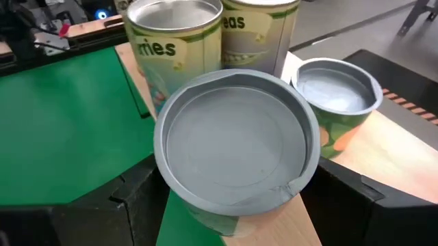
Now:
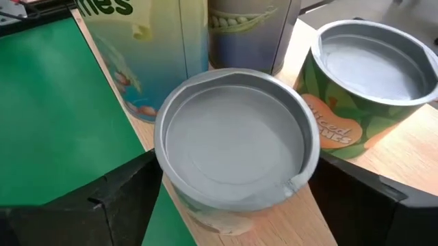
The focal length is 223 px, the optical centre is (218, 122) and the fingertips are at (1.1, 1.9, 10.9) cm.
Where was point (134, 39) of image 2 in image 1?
[173, 70]
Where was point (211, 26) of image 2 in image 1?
[223, 61]
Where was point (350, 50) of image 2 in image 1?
[320, 78]
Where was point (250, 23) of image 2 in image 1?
[251, 59]
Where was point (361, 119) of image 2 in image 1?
[325, 125]
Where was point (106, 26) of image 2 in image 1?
[156, 62]
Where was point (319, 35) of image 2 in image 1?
[297, 69]
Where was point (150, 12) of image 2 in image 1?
[185, 54]
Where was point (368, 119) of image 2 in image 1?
[329, 125]
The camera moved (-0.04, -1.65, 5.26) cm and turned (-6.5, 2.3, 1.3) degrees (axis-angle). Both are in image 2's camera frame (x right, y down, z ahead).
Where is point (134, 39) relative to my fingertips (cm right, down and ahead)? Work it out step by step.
Match in image 1: (173, 70)
Lens distortion: small
Without the rotation = (173, 70) rotated by (6.5, -2.3, -1.3) degrees = (160, 43)
Shift in x = 160 − 134 = 26 px
Pixels from centre = 160 − 218 = -58 px
Depth = (focal length × move right − pixels from centre × move ahead) ÷ shift = (223 × (-0.04) − (-58) × 5.26) ÷ 26 = (-8.92 − (-305.08)) ÷ 26 = 296.16 ÷ 26 = 11.4 cm
Right of the camera = (x − centre x) × depth ÷ focal length = (134 − 218) × 11.4 ÷ 223 = -4.3 cm
Down from the camera = (y − centre y) × depth ÷ focal length = (39 − 122) × 11.4 ÷ 223 = -4.2 cm
Offset = (right, down, depth) − fingertips = (-4.3, -4.2, 11.4) − (1.1, 1.9, 10.9) = (-5.4, -6.1, 0.5) cm
Between the fingers? no
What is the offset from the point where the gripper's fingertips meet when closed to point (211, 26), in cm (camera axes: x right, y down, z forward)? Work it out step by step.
Match in image 1: (223, 61)
Lens distortion: small
Without the rotation = (223, 61) rotated by (6.5, -2.3, -1.3) degrees = (212, 33)
Shift in y = 33 − 26 = 7 px, too small to triangulate
Depth by eye ≈ 16.3 cm
Right of the camera = (x − centre x) × depth ÷ focal length = (211 − 218) × 16.3 ÷ 223 = -0.5 cm
Down from the camera = (y − centre y) × depth ÷ focal length = (26 − 122) × 16.3 ÷ 223 = -7.0 cm
Offset = (right, down, depth) − fingertips = (-0.5, -7.0, 16.3) − (1.1, 1.9, 10.9) = (-1.6, -8.9, 5.4) cm
Between the fingers? no
